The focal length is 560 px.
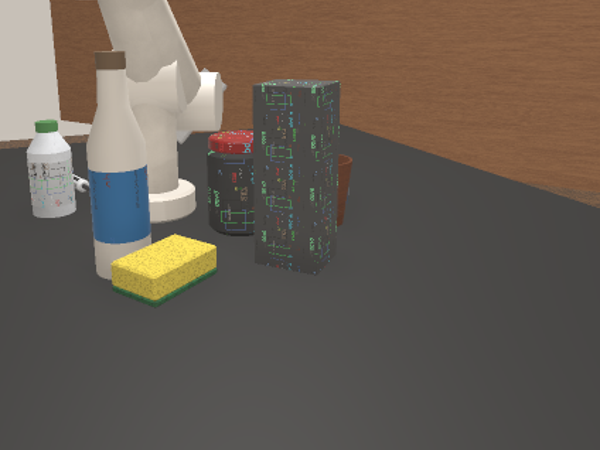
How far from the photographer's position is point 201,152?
1.132 m

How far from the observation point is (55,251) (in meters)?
0.640

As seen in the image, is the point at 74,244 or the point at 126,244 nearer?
the point at 126,244

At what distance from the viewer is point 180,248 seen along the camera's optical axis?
1.894ft

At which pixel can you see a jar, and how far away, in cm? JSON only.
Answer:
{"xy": [231, 183], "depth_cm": 66.8}

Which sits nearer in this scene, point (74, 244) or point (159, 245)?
point (159, 245)

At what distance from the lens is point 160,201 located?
723mm

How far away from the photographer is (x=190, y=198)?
75.7 centimetres

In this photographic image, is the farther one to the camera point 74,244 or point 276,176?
point 74,244

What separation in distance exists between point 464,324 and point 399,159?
0.608 meters

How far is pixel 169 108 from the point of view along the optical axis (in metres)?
0.705

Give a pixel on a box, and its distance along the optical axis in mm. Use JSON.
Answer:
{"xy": [296, 173], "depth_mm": 571}

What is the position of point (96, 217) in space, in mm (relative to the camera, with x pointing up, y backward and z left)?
(7, -557, 207)

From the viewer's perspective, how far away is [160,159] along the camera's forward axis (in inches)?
28.64

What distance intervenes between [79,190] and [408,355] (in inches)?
23.35

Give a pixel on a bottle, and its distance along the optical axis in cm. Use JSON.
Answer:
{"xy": [116, 169], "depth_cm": 53.6}

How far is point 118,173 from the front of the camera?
537mm

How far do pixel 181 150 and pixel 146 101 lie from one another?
0.452 m

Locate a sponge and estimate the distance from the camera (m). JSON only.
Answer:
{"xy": [163, 269], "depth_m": 0.529}

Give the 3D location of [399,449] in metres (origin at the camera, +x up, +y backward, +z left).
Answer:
(-0.135, -0.374, -0.059)

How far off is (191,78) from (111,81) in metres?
0.213
